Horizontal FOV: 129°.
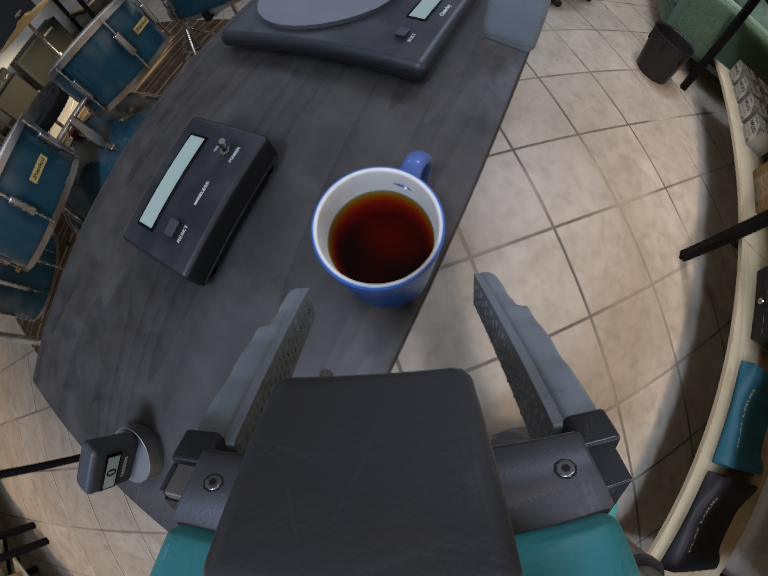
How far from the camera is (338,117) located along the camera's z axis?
1.061 feet

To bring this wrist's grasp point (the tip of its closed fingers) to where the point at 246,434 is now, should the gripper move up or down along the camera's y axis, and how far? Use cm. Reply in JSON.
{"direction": "down", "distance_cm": 3.7}

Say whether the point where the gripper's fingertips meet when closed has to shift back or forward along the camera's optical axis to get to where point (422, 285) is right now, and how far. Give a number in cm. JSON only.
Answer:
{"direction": "forward", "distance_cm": 7.3}

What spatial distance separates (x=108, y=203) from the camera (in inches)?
13.05

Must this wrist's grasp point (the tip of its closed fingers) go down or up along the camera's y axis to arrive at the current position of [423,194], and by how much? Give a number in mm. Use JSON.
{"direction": "up", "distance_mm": 62}

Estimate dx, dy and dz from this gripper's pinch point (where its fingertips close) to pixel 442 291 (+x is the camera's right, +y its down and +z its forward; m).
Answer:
(0.167, 0.007, 0.818)

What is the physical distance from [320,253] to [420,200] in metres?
0.075

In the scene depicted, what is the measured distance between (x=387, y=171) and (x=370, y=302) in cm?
9.7

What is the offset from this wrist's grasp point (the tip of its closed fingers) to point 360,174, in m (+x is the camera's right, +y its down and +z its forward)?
(-0.019, -0.075, 0.036)

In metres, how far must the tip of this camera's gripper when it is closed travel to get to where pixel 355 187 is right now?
0.088

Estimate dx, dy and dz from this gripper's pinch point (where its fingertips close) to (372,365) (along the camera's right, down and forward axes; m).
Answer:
(-0.014, 0.060, 0.106)

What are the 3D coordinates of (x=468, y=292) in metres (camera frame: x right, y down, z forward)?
(0.249, 0.013, 0.981)

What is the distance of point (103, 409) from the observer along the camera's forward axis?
0.925ft

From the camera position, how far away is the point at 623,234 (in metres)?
0.979

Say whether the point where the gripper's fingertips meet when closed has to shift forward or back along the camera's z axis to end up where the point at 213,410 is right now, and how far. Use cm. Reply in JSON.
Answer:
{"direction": "back", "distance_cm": 8.1}

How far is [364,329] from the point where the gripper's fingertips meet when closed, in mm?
118

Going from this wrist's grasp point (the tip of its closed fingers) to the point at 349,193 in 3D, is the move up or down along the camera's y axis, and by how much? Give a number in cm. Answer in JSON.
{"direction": "up", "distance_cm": 6.7}

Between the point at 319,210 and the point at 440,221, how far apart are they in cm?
7.3

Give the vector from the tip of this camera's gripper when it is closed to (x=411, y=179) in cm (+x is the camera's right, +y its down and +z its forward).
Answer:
(1.3, -7.0, 3.3)

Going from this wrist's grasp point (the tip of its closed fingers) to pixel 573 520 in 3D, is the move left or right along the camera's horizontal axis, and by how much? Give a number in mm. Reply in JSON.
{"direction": "right", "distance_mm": 27}
